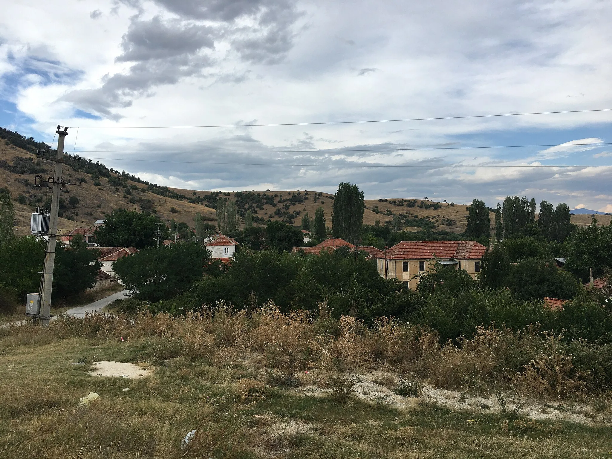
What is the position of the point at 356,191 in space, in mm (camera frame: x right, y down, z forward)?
(7183, -5330, 55844)

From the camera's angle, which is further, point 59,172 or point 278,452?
point 59,172

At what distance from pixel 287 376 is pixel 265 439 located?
8.25ft

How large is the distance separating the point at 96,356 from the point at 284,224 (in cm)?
6324

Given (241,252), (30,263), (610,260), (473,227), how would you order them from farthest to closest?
1. (473,227)
2. (610,260)
3. (30,263)
4. (241,252)

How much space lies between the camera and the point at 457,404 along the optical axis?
20.5 feet

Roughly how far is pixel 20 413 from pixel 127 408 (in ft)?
4.17

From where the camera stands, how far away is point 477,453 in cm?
443

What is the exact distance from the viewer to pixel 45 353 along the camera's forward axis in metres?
9.73

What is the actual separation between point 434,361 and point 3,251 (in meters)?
32.5

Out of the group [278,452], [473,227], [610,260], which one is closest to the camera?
[278,452]

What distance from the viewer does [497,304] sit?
39.2 ft

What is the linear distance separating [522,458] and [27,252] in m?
33.7

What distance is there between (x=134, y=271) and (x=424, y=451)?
84.7ft

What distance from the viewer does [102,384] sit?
6.75 metres

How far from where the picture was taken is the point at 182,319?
39.8ft

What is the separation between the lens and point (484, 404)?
6219 mm

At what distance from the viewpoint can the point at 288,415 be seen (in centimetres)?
557

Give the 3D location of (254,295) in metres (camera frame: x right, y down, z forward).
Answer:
(-2.56, 3.32, 19.75)

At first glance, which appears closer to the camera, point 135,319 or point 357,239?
point 135,319

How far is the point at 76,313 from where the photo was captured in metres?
27.2

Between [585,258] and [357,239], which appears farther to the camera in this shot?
[357,239]

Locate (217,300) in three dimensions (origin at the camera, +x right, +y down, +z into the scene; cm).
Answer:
(-471, 379, 2114)
